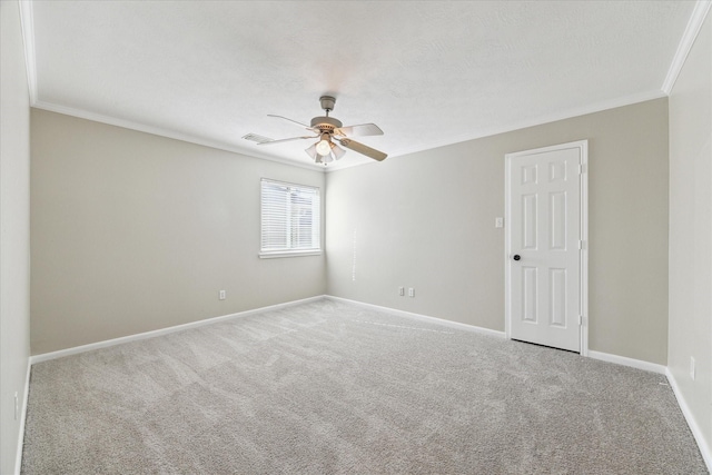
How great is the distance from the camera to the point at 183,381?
2.57 metres

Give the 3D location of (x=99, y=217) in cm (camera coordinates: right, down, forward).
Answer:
(-276, -22, 328)

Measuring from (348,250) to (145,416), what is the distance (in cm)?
367

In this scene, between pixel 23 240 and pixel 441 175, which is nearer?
pixel 23 240

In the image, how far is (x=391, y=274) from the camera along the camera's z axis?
476cm

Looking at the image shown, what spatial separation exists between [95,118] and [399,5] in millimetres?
3394

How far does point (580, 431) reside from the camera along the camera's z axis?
6.34 feet

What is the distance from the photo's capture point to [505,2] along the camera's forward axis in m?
1.67

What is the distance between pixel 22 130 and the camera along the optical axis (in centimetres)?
204

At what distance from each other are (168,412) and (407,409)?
1.68 metres

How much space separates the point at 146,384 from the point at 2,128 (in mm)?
2090

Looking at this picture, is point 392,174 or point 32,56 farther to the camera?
point 392,174

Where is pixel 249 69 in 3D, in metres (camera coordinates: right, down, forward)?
(-0.81, -1.29, 2.34)

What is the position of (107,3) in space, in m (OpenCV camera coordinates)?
(-1.38, -1.29, 1.69)

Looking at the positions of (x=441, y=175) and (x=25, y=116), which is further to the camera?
(x=441, y=175)

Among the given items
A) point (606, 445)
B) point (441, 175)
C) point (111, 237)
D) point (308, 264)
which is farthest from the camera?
point (308, 264)

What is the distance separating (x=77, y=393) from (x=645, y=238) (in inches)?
195

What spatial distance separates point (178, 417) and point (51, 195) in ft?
8.53

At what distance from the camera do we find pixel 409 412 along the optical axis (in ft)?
7.03

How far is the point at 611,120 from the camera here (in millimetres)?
2939

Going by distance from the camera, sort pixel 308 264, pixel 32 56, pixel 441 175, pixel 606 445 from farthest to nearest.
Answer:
1. pixel 308 264
2. pixel 441 175
3. pixel 32 56
4. pixel 606 445

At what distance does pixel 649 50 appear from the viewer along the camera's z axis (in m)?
2.10

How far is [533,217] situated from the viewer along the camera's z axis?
11.1 ft
